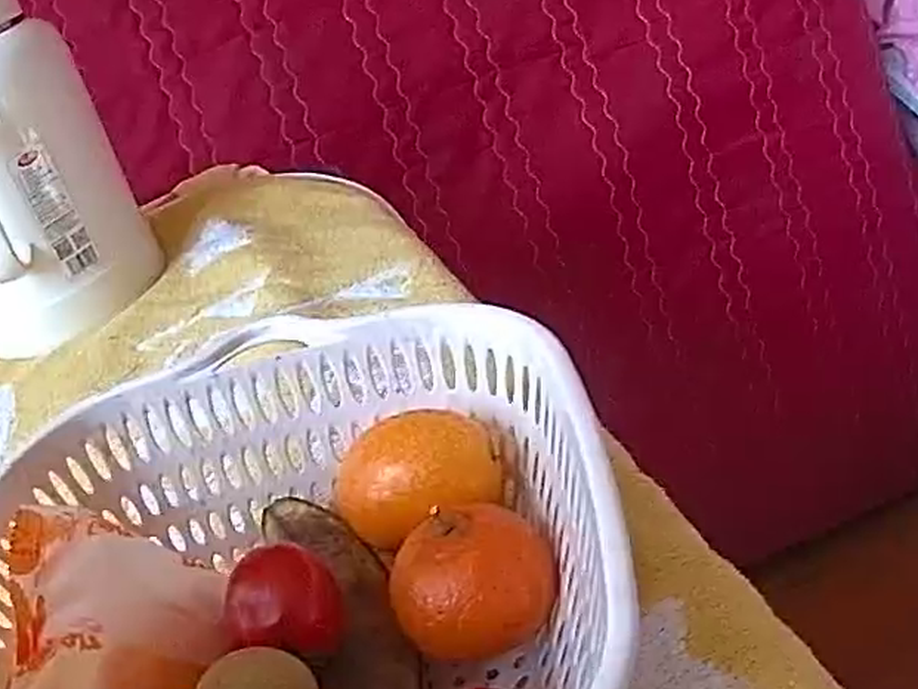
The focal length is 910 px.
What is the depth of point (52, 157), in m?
0.448
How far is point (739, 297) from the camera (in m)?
1.018
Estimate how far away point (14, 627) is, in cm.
21.6
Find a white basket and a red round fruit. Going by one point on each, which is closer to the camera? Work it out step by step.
White basket: at (195, 447), depth: about 26.4 cm
Red round fruit: at (278, 593), depth: about 20.3 cm
Depths: 20.3 < 26.4
Closer to the camera: red round fruit
